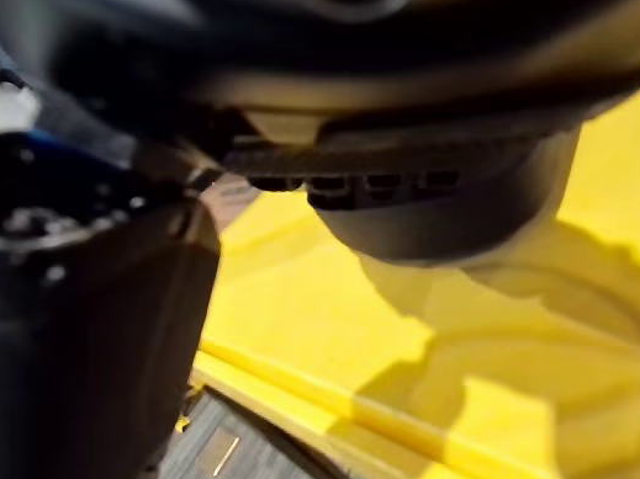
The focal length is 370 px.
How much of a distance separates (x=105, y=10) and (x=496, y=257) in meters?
0.162

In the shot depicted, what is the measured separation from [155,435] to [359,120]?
0.061m

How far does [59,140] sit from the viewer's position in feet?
0.169

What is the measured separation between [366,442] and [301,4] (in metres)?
0.140

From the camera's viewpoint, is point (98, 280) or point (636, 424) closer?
point (98, 280)

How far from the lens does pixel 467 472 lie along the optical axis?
11.4 centimetres

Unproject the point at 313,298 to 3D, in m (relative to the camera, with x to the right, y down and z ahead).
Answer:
(-0.003, 0.033, 0.204)

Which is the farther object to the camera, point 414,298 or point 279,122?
point 414,298

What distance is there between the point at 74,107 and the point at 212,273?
33mm

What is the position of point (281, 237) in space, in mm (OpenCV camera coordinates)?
(-28, -1, 272)

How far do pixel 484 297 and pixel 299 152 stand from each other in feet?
0.399

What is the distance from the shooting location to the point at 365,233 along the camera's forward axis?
5.87 inches

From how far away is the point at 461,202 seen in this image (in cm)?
13.7

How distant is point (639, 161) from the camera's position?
0.166m

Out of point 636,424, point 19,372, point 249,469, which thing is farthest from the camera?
point 249,469

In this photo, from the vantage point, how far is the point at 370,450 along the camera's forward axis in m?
0.134

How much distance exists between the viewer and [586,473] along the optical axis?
0.097 metres

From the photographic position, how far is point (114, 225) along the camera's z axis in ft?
0.152

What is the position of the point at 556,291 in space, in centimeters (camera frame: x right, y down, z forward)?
(9.0, 2.0, 14.0)

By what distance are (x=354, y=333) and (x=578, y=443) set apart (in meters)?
0.091

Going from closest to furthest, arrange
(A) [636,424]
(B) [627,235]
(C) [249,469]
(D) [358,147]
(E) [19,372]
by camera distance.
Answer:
(E) [19,372] < (D) [358,147] < (A) [636,424] < (B) [627,235] < (C) [249,469]

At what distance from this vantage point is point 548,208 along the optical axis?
6.73 inches
